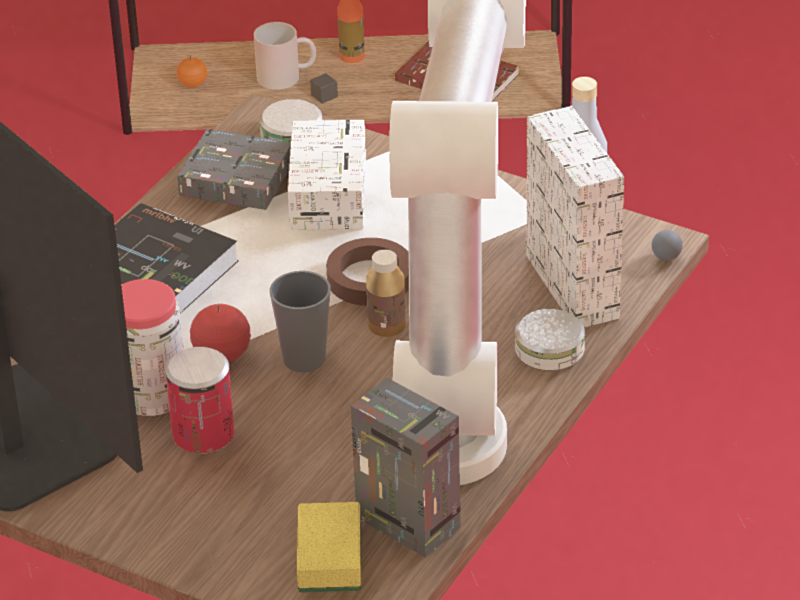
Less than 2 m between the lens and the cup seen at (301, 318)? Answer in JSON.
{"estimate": false}
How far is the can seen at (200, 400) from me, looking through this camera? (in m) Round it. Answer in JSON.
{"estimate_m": 3.1}
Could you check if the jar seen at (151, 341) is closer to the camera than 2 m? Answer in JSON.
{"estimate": false}
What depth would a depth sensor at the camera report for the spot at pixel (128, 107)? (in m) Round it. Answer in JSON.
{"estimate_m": 5.3}
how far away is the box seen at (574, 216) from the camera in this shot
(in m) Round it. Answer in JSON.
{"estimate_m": 3.3}
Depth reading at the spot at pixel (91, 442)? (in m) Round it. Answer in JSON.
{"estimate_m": 3.2}
